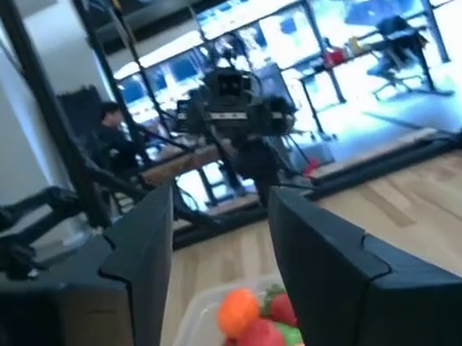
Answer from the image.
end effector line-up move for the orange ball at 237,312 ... right by 3.4 cm / down by 25.3 cm
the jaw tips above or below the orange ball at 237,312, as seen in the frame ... above
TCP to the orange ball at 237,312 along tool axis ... 20.8 cm
